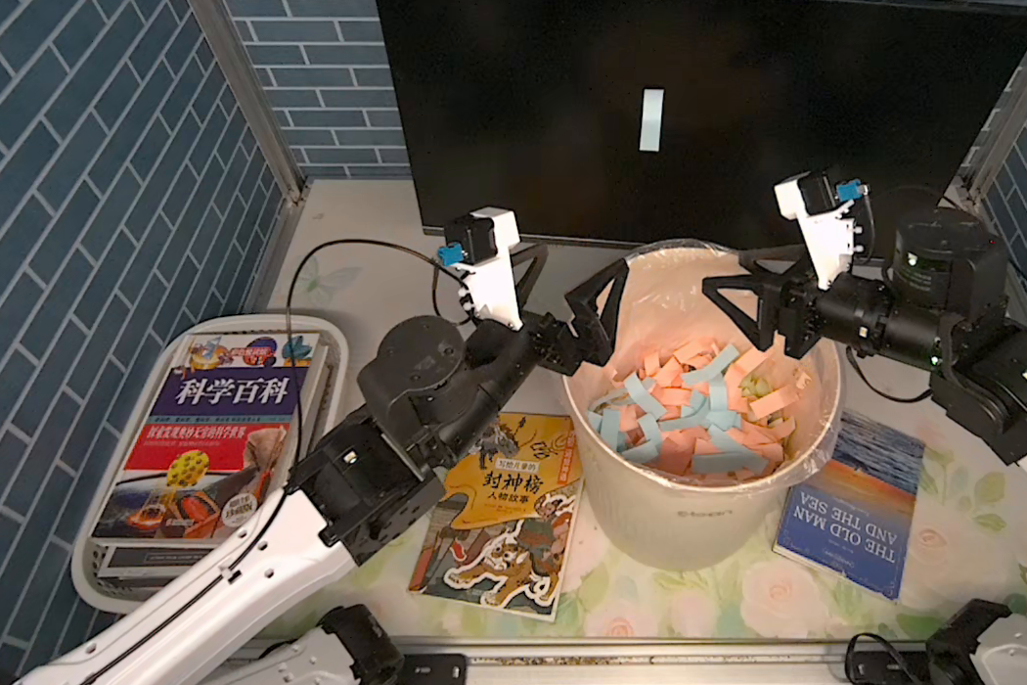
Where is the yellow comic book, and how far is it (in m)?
(498, 537), 0.838 m
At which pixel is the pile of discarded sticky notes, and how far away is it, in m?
(698, 410), 0.804 m
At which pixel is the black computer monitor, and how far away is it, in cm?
(610, 109), 74.5 cm
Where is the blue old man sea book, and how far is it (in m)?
(849, 512), 0.862 m
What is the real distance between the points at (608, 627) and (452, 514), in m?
0.224
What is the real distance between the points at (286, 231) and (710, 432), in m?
0.816
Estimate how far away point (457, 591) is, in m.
0.805
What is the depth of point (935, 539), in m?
0.857
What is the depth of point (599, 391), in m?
0.846
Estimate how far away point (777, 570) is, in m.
0.836
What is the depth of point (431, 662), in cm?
76.6
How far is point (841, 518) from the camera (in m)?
0.857
